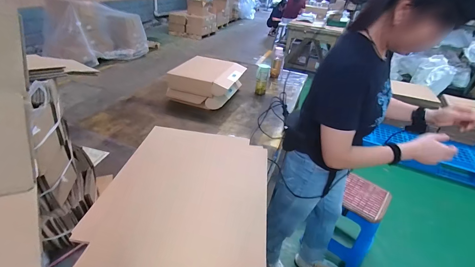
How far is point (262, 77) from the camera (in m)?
1.46
